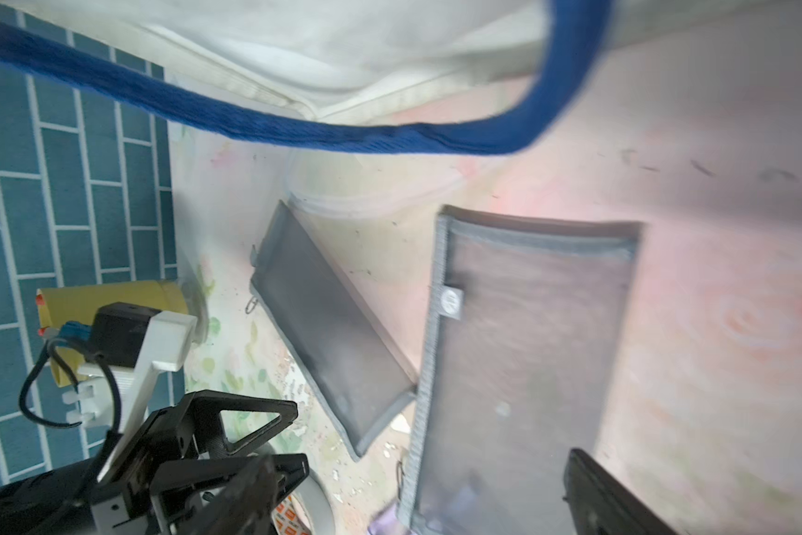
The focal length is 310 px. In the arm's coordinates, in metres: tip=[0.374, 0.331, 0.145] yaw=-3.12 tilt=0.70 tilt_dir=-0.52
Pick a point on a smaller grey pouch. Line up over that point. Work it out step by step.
Smaller grey pouch: at (334, 325)
Going straight down, the gripper lands at: (533, 349)
Gap right in the picture: about -0.187 m
Gap up in the picture: about -0.013 m (measured in the arm's xy plane; from this camera angle, the point appears above the landing spot)
Picture right, in the arm's axes = (cos(yaw), sin(yaw)) = (cos(-3.12), sin(-3.12)) = (-1.000, -0.022)
Picture up, in the arm's axes = (-sin(yaw), cos(yaw)) = (0.022, -1.000)
Move = gap right * picture right + gap up * picture up = -0.187 * (-1.000, -0.022) + (-0.013) * (0.022, -1.000) = (0.187, 0.017) m
Goal = tip + move = (0.374, 0.331) + (0.187, 0.017) = (0.561, 0.348) m
Length of the move = sqrt(0.187^2 + 0.017^2) = 0.188 m
Lined up to begin with (within 0.02 m)? 0.188 >= 0.02, so no
